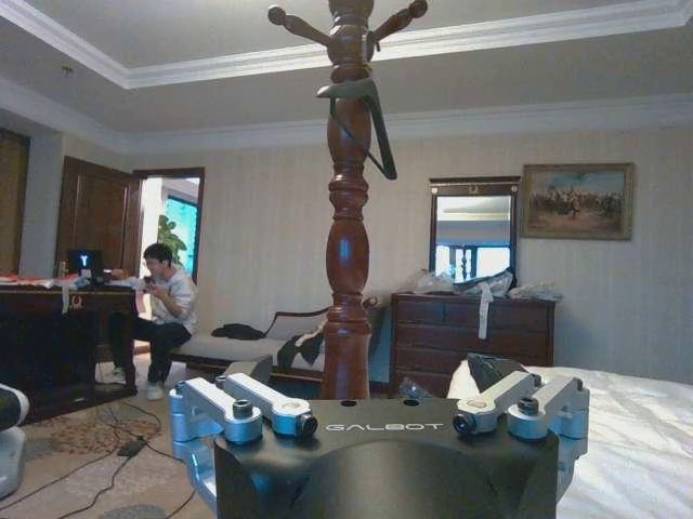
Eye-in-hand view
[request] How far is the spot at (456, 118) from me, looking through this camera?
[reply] 3.736 meters
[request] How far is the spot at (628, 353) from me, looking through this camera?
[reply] 3.221 meters
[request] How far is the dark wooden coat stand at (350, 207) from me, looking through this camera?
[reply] 0.775 meters
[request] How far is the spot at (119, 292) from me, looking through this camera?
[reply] 3.076 meters
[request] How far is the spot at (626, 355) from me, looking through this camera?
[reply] 3.224 meters
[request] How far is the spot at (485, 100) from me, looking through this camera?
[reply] 3.495 meters
